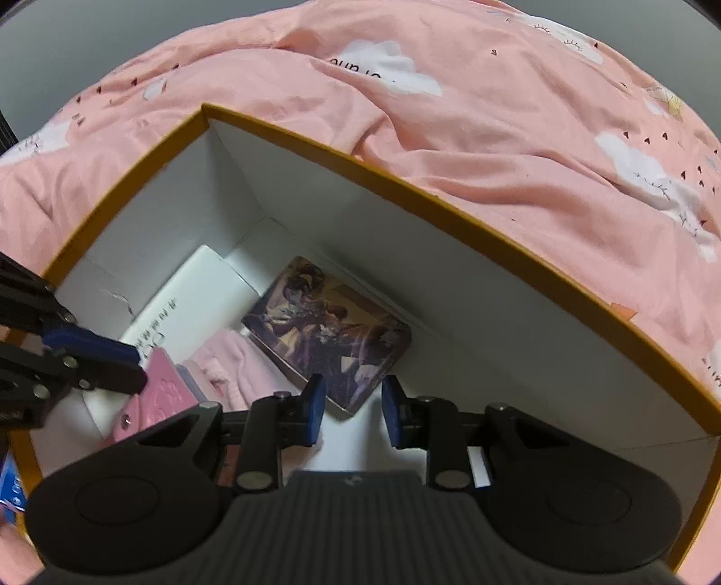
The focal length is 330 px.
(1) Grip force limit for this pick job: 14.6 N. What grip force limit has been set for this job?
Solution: 14.6 N
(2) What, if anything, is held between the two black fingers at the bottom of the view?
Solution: Nothing, the fingers are empty
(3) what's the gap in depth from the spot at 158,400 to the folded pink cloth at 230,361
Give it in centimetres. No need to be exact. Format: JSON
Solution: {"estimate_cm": 3}
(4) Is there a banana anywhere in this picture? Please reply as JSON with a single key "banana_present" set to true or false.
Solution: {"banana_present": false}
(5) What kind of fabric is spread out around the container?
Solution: It is a rumpled pink cloth printed with white clouds and small dark marks.
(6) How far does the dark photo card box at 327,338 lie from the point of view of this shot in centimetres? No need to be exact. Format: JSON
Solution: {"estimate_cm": 19}
